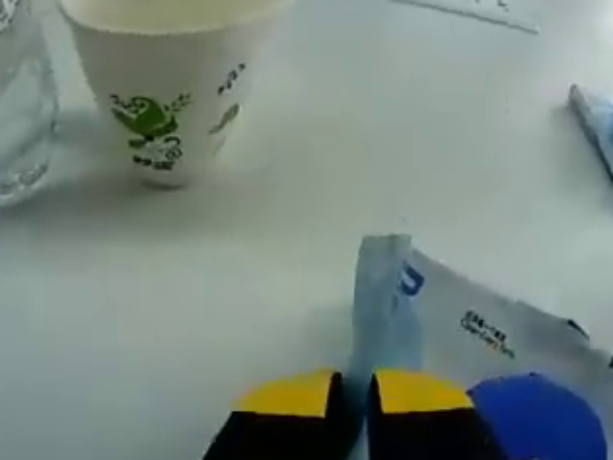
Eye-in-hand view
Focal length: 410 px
Query: Estimate the distance from the camera to the point at (96, 205).
(A) 15.0 cm
(B) 24.9 cm
Result: (A) 15.0 cm
Query: Is it more than 43 cm from the camera to the point at (360, 133)?
(A) No
(B) Yes
Result: (A) No
Query: What depth does the camera see the point at (20, 104) at?
(A) 10.8 cm
(B) 19.3 cm
(C) 6.1 cm
Result: (A) 10.8 cm
Query: How far off is the point at (181, 449) from whoever took this picture?
(A) 17.6 cm
(B) 8.2 cm
(C) 5.7 cm
(D) 12.0 cm
Result: (D) 12.0 cm
Query: What is the true 3D distance from the point at (438, 291) to the point at (360, 133)?
(A) 16.1 cm
(B) 9.0 cm
Result: (B) 9.0 cm
Query: Let me know the depth of the point at (207, 412).
(A) 12.8 cm
(B) 6.5 cm
Result: (A) 12.8 cm
Query: Please determine how far apart the point at (181, 449) and the point at (207, 412) are.
Result: 1.7 cm
Query: checking depth order, the point at (438, 291) or the point at (267, 94) nearer the camera?
(A) the point at (438, 291)
(B) the point at (267, 94)
Result: (A) the point at (438, 291)
